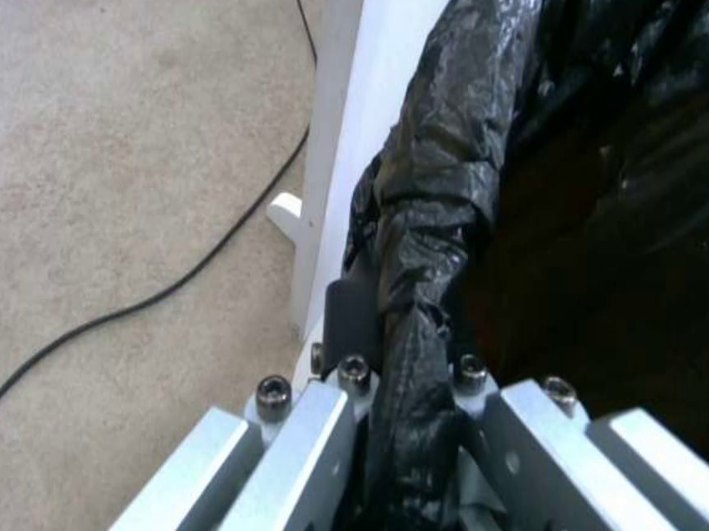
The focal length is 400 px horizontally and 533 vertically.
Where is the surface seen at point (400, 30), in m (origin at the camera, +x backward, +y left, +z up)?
(-0.283, -0.032, 0.123)

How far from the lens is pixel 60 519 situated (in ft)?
1.359

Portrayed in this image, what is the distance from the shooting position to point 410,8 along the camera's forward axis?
0.914 feet

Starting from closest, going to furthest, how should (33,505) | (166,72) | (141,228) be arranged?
1. (33,505)
2. (141,228)
3. (166,72)

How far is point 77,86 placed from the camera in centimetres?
66.2

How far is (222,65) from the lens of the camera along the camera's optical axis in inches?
29.72

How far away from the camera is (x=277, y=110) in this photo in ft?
2.413

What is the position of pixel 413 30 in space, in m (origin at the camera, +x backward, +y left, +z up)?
(-0.300, -0.043, 0.130)

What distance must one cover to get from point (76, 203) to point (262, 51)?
0.400m

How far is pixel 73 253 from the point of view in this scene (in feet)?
1.763

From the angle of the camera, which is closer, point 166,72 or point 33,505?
point 33,505

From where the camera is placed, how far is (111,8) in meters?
0.758

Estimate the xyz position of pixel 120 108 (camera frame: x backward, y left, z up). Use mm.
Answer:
(-661, 387, 195)

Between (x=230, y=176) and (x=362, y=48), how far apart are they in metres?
0.445

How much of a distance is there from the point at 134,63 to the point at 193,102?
0.125 m

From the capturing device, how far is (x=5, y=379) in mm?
455

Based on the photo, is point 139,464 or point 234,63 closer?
point 139,464

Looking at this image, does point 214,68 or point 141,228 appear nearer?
point 141,228

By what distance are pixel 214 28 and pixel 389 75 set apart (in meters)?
0.623

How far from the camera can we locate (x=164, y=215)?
594mm

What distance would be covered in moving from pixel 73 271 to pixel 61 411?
14.4cm

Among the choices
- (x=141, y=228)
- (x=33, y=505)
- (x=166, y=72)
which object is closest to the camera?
(x=33, y=505)

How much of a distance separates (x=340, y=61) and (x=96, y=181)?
0.498 meters
